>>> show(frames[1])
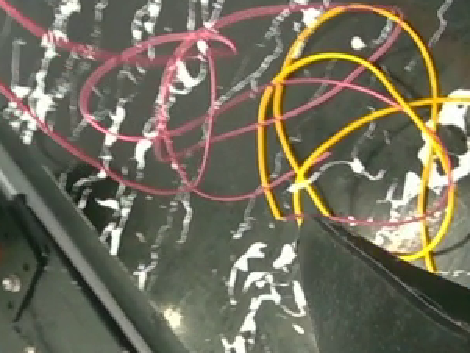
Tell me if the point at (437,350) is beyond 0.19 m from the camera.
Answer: no
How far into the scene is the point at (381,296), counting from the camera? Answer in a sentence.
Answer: Its depth is about 0.105 m.
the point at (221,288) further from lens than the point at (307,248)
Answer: yes
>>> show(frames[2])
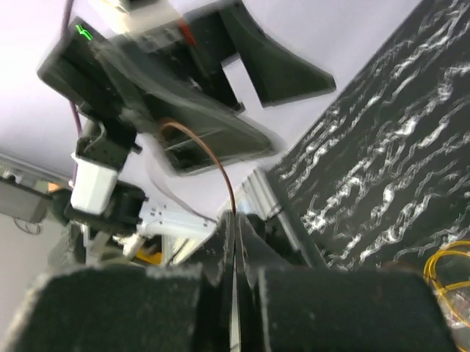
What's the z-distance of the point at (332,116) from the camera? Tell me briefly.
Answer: Roughly 0.729 m from the viewpoint.
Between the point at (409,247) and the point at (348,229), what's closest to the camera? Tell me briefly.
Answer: The point at (409,247).
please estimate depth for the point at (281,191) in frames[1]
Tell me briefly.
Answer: 0.323 m or so.
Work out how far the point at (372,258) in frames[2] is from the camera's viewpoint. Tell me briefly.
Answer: About 0.501 m.
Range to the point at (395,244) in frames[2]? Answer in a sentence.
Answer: That's 0.480 m.
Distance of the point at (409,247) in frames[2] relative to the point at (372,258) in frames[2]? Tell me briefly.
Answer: Just about 0.065 m.
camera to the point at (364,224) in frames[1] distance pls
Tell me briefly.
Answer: Somewhere near 0.293 m.
